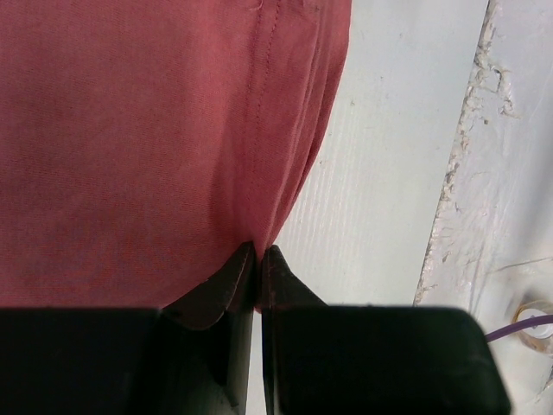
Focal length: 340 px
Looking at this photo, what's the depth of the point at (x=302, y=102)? About 144 millimetres.
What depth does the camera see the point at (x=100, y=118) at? About 116 millimetres.
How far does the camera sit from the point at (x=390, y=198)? About 213 millimetres.
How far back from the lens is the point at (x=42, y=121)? About 107 millimetres.
